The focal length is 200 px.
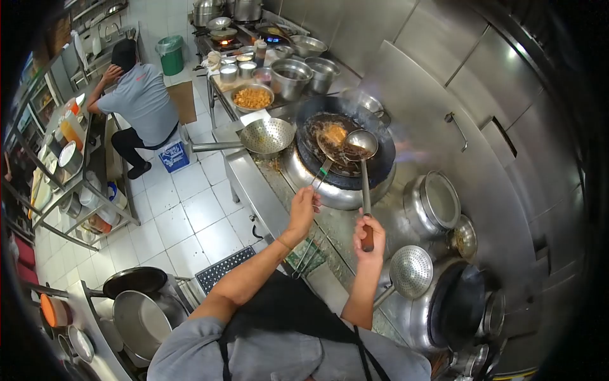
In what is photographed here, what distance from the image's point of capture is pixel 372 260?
0.407 metres

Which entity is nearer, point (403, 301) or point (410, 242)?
point (403, 301)

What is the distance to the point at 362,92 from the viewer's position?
1.104m

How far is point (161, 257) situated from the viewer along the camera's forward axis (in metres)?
1.103

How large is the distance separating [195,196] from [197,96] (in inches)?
48.56

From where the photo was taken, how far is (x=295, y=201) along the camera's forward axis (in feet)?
1.537

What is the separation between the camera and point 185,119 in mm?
1677

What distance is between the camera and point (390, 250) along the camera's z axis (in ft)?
2.588

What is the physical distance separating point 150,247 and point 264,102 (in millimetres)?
1309

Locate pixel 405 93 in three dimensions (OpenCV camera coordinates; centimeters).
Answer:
(60.6, -52.9, 94.0)

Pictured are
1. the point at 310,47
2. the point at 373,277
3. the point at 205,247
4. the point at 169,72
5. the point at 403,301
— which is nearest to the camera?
the point at 373,277

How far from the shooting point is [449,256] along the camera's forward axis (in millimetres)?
762

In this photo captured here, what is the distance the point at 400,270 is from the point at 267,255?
2.036 ft

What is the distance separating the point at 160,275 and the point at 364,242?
97.4 cm

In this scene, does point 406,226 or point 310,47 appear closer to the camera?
point 406,226

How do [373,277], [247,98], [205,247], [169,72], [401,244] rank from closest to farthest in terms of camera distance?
[373,277] → [401,244] → [247,98] → [205,247] → [169,72]

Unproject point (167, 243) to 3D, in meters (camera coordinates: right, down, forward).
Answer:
(-1.018, 0.451, 1.174)

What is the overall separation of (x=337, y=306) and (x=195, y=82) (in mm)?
2569

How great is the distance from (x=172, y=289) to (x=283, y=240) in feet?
2.772

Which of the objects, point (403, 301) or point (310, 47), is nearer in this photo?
point (403, 301)

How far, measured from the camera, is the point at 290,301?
42.56 inches

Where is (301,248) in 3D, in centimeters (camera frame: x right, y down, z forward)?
(-0.1, 22.3, 64.7)

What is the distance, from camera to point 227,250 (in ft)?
4.299
